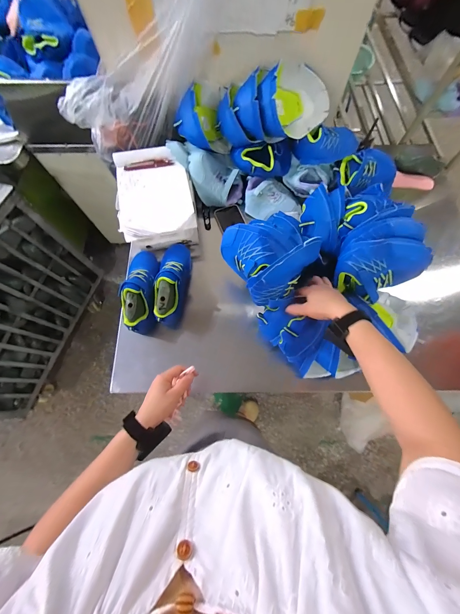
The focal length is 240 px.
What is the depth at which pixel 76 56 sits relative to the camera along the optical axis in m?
0.790

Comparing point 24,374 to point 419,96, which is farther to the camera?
point 24,374

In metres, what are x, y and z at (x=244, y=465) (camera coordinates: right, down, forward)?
(0.016, 0.170, 0.261)

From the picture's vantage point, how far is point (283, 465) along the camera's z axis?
0.263 metres

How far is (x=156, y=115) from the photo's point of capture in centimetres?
64.6

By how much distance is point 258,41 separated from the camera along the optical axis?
603mm

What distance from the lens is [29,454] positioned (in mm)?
1287

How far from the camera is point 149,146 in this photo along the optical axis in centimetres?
72.1

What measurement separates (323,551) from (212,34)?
911 mm

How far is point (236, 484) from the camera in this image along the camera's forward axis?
24.2cm

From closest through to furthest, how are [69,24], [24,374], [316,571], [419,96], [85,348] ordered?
[316,571] → [69,24] → [419,96] → [24,374] → [85,348]

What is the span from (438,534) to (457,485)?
0.046 meters

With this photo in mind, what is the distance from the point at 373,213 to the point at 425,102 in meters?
0.619

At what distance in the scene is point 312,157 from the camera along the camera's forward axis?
2.197 feet

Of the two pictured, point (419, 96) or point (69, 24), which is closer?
point (69, 24)

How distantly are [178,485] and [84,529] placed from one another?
86mm

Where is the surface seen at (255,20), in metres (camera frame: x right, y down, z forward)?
(0.057, -0.647, 0.549)

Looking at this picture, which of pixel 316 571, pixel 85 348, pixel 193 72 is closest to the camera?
pixel 316 571

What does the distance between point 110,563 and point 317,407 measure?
49.69 inches

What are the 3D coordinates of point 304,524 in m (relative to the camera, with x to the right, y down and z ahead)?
(0.061, 0.178, 0.199)

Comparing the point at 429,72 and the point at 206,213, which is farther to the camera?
the point at 429,72

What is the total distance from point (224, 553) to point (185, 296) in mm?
548

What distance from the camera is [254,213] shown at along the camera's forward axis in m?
0.743
